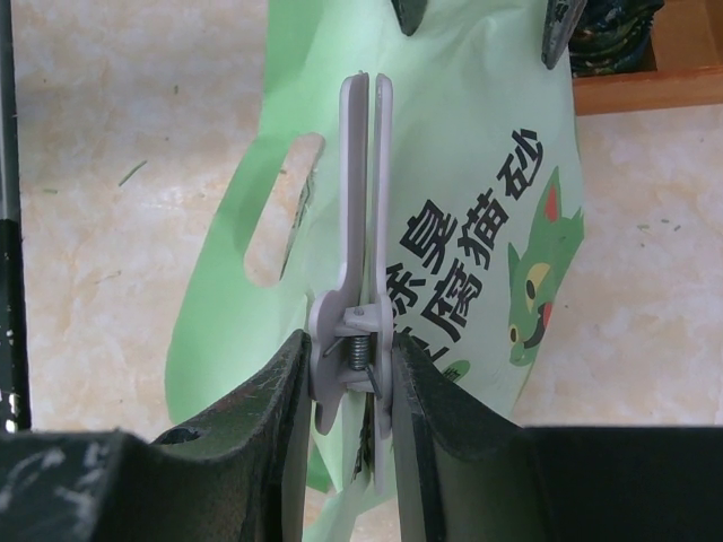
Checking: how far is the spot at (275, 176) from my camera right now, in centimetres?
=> The camera is 35.8 centimetres from the spot at (275, 176).
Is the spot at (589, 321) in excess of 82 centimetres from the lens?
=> Nope.
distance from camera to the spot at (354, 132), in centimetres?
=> Its depth is about 12.6 centimetres.
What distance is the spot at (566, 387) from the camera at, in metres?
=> About 0.338 metres from the camera.
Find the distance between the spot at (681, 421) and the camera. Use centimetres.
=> It's 33.3 centimetres away.
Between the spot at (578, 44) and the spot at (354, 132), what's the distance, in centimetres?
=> 27.0 centimetres or so.
